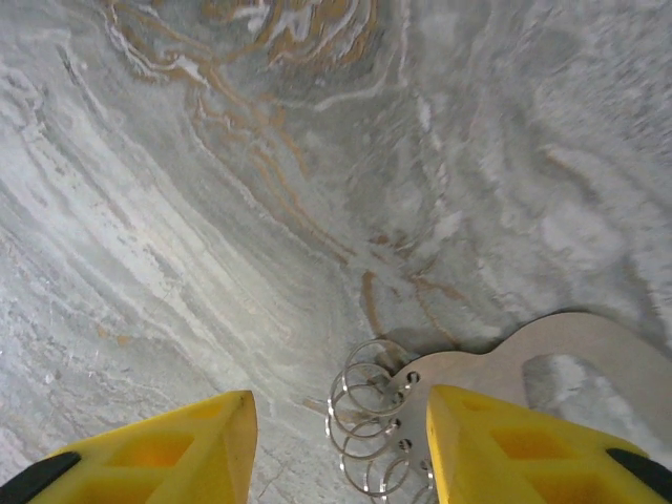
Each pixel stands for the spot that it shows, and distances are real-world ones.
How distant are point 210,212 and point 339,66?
56 millimetres

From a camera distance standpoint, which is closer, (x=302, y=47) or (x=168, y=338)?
(x=302, y=47)

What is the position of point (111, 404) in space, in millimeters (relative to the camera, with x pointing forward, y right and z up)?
(146, -81, -55)

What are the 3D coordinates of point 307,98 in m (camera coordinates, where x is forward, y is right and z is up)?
(0.113, -0.008, 0.043)

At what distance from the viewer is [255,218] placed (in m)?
0.123

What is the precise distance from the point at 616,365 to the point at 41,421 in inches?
7.82

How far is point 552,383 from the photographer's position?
0.415ft

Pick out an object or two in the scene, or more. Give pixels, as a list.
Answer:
- keyring [370,420]

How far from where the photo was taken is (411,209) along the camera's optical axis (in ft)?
0.386

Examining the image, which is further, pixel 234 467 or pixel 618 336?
pixel 618 336

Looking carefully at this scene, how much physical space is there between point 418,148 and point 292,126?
3.6 centimetres

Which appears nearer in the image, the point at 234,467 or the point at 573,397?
the point at 234,467

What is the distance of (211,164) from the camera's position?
4.73 inches

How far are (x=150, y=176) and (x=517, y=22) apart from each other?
0.360ft

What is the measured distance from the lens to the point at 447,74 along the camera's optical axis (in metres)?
0.108

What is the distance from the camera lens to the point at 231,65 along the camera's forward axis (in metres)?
0.113

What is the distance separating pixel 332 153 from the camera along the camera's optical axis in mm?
116

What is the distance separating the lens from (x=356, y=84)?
0.111 meters
